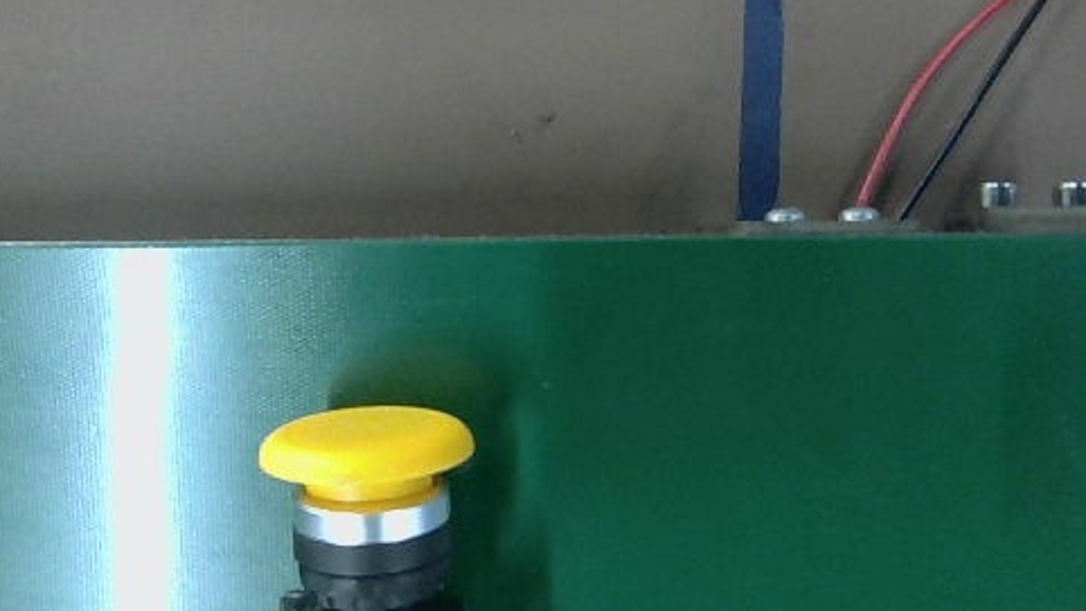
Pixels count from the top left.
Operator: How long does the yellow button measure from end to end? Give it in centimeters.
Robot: About 3.9cm
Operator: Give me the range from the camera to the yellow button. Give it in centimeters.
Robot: About 18.9cm
